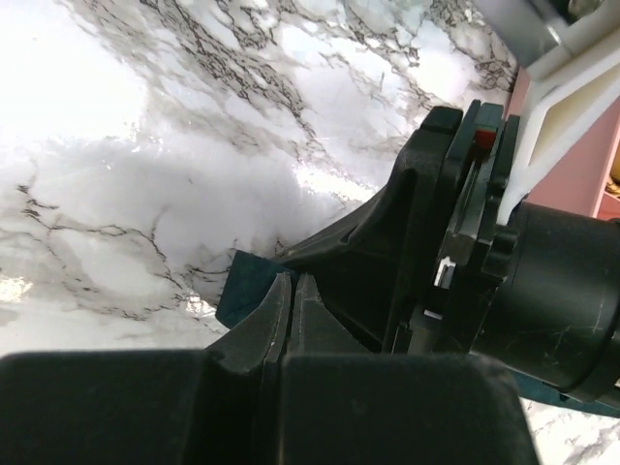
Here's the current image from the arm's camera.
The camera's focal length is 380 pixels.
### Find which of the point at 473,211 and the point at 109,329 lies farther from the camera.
the point at 109,329

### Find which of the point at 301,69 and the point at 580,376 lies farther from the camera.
the point at 301,69

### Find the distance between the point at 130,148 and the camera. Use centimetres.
17.0 cm

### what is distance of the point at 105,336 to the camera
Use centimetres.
17.9 cm

